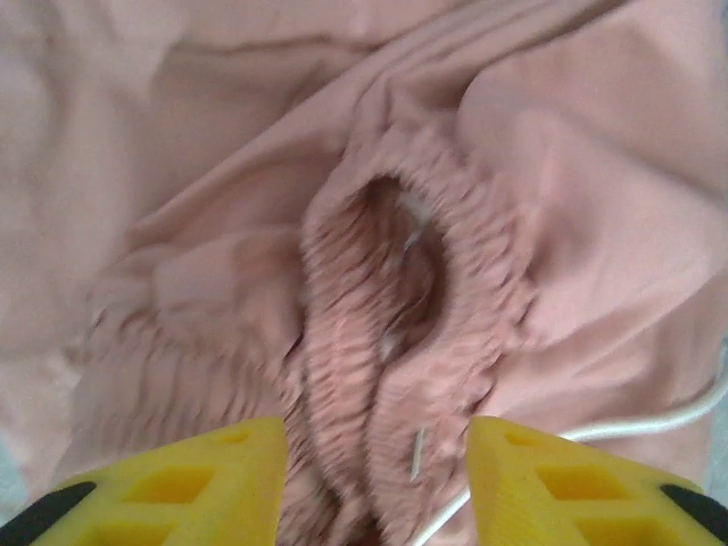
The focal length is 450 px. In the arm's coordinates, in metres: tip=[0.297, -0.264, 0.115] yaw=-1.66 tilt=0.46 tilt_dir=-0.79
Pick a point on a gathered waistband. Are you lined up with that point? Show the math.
Gathered waistband: at (364, 330)
Going straight down, the gripper lands at: (323, 365)
Gap right in the picture ≈ 0.013 m
Gap up in the picture ≈ 0.011 m
Picture right, in the arm's axes = (cos(yaw), sin(yaw)) = (cos(-1.66), sin(-1.66)) = (-0.089, -0.996)
Picture up, in the arm's axes = (-sin(yaw), cos(yaw)) = (0.996, -0.089)
Move = gap right × picture right + gap up × picture up = 0.013 × (-0.089, -0.996) + 0.011 × (0.996, -0.089) = (0.010, -0.014) m
New position = tip + move = (0.297, -0.264) + (0.010, -0.014) = (0.307, -0.278) m
Length of the move = √(0.010² + (-0.014)²) = 0.017 m
Lined up (within 0.02 m)? 0.017 < 0.02, so yes
